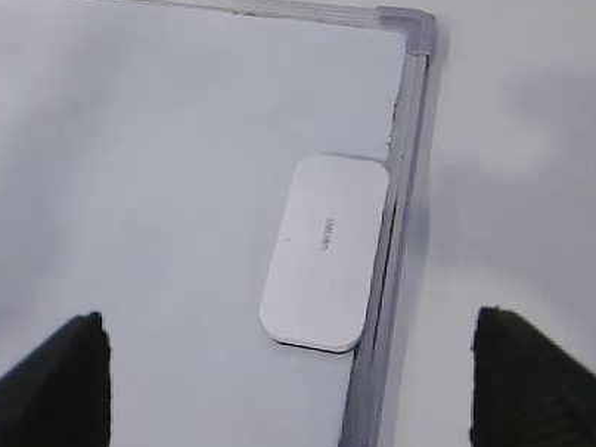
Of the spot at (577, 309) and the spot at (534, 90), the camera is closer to the spot at (577, 309).
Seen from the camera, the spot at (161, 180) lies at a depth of 503 millimeters.
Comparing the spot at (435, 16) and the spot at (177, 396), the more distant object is the spot at (435, 16).
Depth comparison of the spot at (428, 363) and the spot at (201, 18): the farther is the spot at (201, 18).
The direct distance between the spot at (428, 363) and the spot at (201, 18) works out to 330 millimeters.
